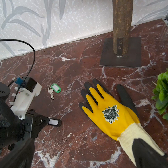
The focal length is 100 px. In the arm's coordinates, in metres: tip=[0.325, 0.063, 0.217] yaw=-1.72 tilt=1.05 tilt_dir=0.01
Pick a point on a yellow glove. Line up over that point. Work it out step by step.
Yellow glove: at (111, 111)
Spot straight below the gripper: (105, 149)
Offset right in the picture ≈ 0.028 m
Offset up in the picture ≈ 0.082 m
Picture right, in the arm's axes = (cos(yaw), sin(yaw)) = (cos(-1.72), sin(-1.72)) = (-0.149, -0.989)
Picture up, in the arm's axes = (-sin(yaw), cos(yaw)) = (0.989, -0.149)
Move = offset right · picture right + offset up · picture up = 0.028 · (-0.149, -0.989) + 0.082 · (0.989, -0.149) = (0.077, -0.040) m
Target = tip + move = (0.325, 0.063) + (0.077, -0.040) = (0.402, 0.023) m
Distance to move = √(0.077² + (-0.040)²) = 0.087 m
Already lined up (within 0.02 m)? 0.087 ≥ 0.02, so no
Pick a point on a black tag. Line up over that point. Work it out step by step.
Black tag: at (54, 122)
Spot straight below the gripper: (105, 149)
Offset right in the picture ≈ -0.148 m
Offset up in the picture ≈ 0.069 m
Picture right, in the arm's axes = (cos(yaw), sin(yaw)) = (cos(-1.72), sin(-1.72)) = (-0.149, -0.989)
Picture up, in the arm's axes = (-sin(yaw), cos(yaw)) = (0.989, -0.149)
Move = offset right · picture right + offset up · picture up = -0.148 · (-0.149, -0.989) + 0.069 · (0.989, -0.149) = (0.090, 0.136) m
Target = tip + move = (0.325, 0.063) + (0.090, 0.136) = (0.415, 0.199) m
Distance to move = √(0.090² + 0.136²) = 0.163 m
Already lined up (within 0.02 m)? 0.163 ≥ 0.02, so no
